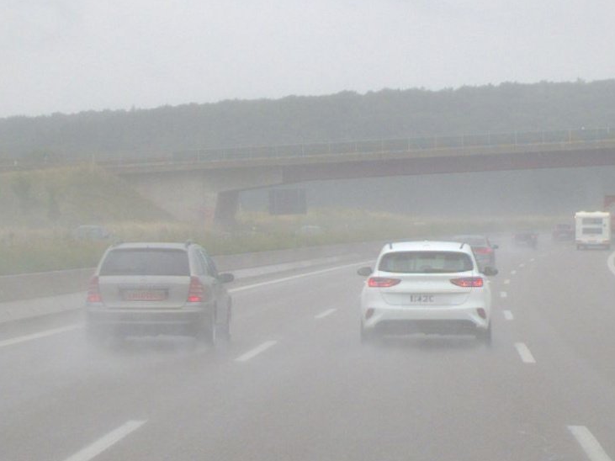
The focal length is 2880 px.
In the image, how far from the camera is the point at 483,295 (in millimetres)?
37354

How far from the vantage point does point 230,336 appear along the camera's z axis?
119 feet

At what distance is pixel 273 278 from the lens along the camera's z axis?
118 feet

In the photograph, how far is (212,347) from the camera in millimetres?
35991

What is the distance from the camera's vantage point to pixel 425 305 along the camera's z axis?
37383 mm

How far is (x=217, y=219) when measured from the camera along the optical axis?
3615 centimetres

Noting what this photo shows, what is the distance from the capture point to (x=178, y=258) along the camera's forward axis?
36.0 metres
